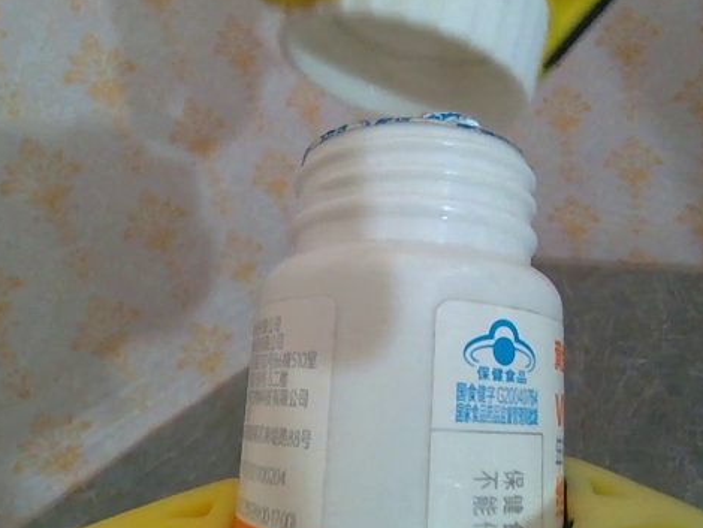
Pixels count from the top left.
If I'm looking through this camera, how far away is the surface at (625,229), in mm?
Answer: I'd say 627 mm.
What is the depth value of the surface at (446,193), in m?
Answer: It's 0.072 m away.
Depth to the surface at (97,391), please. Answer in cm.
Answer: Somewhere near 47.6 cm.
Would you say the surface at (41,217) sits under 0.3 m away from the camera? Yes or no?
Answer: No.
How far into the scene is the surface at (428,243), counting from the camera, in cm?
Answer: Maybe 7.0 cm.
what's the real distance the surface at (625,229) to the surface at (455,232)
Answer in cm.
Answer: Somewhere around 62.8 cm.
